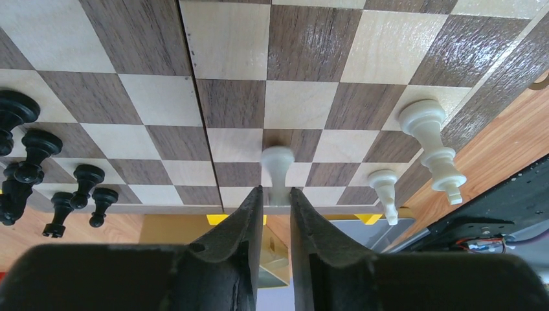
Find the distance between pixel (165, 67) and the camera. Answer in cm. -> About 10.5 centimetres.
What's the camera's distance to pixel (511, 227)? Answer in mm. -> It's roughly 342 millimetres from the lens.
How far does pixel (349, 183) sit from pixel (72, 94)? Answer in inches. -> About 6.3 inches, straight-line.
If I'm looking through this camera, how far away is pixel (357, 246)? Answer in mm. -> 76 millimetres.
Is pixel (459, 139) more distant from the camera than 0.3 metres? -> no
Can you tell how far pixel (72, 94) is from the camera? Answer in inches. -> That's 4.5 inches.
